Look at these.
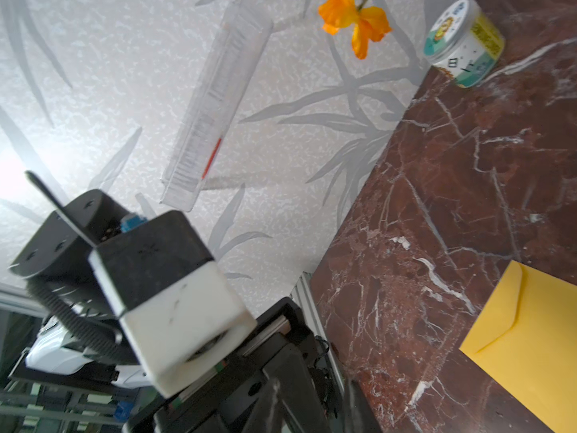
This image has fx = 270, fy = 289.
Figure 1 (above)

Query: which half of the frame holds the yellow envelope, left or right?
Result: Right.
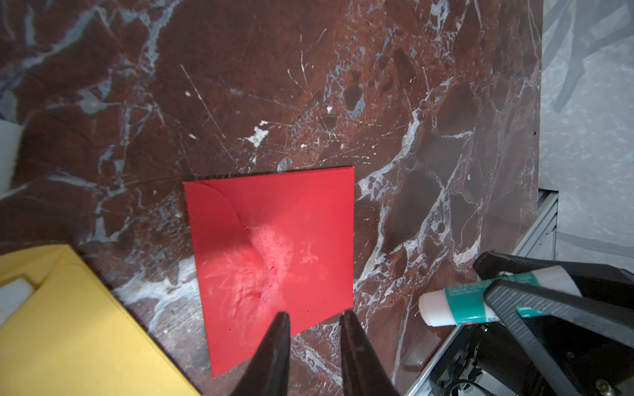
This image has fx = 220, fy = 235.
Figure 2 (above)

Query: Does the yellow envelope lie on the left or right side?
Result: Left.
